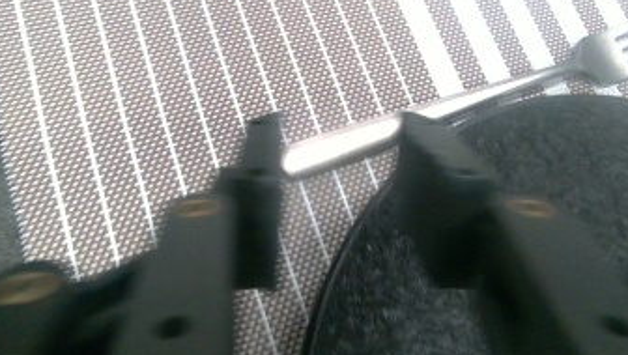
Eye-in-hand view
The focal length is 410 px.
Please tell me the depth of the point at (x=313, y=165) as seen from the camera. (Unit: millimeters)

145

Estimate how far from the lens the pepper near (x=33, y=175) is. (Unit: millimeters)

pepper not visible

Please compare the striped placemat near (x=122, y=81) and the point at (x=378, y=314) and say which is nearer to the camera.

point at (x=378, y=314)

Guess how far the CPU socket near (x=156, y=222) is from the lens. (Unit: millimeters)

CPU socket not found

